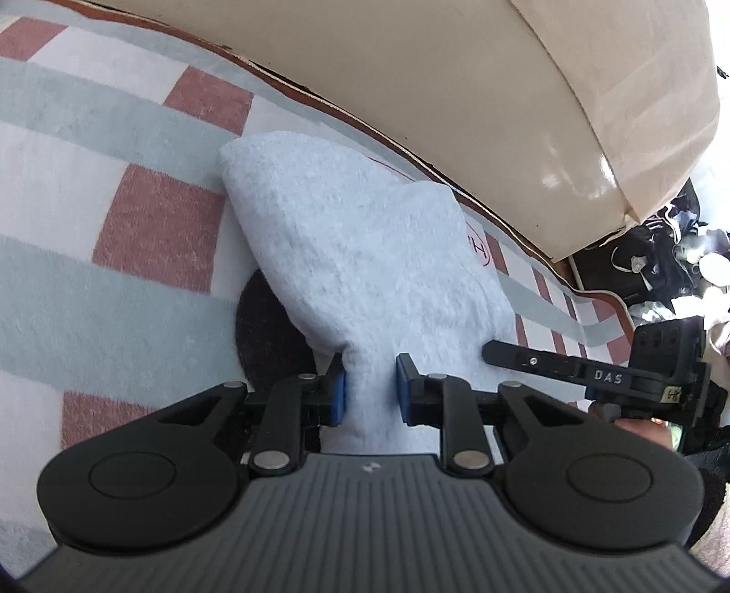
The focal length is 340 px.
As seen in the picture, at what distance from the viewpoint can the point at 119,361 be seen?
0.388ft

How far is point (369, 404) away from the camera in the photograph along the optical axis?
0.449ft

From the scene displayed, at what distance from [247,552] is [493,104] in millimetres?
418

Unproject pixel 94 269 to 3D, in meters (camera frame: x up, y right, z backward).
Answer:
(0.014, -0.130, -0.122)

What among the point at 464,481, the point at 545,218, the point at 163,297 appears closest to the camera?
the point at 464,481

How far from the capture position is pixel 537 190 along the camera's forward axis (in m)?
0.465

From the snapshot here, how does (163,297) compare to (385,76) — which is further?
(385,76)

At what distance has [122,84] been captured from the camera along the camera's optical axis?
0.159 meters

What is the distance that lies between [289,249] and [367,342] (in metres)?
0.055

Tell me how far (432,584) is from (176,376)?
5.52 inches

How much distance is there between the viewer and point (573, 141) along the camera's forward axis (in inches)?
14.55

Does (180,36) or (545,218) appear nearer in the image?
(180,36)

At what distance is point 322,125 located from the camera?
0.301m

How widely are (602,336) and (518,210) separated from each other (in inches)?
20.76

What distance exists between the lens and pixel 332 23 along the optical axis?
0.752 feet

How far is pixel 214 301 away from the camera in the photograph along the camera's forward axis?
16.5cm

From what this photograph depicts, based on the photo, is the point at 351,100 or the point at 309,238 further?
the point at 351,100

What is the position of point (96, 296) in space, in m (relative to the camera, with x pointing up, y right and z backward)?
(0.001, -0.125, -0.119)

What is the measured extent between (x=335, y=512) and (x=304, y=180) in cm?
16.0

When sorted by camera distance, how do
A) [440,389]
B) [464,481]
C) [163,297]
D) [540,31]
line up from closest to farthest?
1. [464,481]
2. [440,389]
3. [163,297]
4. [540,31]

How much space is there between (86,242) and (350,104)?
290 millimetres

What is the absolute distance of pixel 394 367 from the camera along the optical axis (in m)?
0.151

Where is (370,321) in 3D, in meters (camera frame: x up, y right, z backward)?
(-0.010, 0.001, -0.154)
